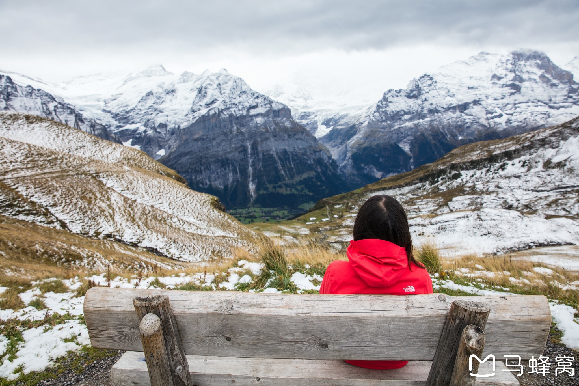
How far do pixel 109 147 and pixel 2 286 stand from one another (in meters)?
40.0

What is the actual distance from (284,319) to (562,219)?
41.6 meters

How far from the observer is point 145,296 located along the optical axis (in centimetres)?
256

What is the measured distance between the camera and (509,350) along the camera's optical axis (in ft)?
8.53

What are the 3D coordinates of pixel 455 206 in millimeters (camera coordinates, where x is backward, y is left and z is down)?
(-69688, -41781, 3348)

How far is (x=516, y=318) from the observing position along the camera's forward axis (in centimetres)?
247

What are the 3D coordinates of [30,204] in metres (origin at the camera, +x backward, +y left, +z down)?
(-22.44, 20.98, 0.94)

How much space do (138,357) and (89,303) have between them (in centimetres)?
97

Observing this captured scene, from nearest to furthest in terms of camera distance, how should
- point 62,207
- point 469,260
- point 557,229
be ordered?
point 469,260 → point 62,207 → point 557,229

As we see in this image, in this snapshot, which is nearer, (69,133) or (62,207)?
(62,207)

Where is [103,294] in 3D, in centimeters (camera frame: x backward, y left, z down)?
(-274, 184, 100)

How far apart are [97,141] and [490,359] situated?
5084 centimetres

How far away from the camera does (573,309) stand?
631 cm

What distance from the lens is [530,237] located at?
2823cm

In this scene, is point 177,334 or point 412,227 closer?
point 177,334

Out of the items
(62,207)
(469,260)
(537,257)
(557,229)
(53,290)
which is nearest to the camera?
(53,290)

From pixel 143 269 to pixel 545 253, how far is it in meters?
26.8

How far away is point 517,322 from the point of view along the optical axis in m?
2.48

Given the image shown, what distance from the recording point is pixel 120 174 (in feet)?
109

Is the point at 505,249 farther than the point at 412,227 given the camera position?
No

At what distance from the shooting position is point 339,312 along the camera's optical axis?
247 centimetres

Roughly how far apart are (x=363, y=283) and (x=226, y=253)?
2563 cm

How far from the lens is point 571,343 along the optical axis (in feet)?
17.5
